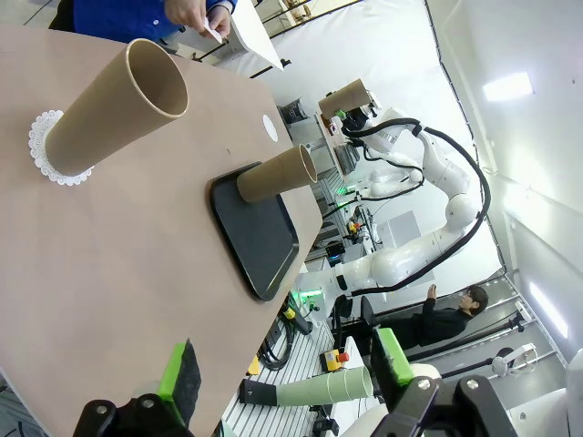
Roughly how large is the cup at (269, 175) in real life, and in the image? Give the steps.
Physical span ≈ 16.8 cm
Opposite edges: (238, 186), (312, 162)
Span in pixels = √((312 - 238)² + (186 - 162)²) = 78 px
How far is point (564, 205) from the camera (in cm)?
215.5
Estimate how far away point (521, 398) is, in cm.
223.2
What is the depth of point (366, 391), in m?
0.736
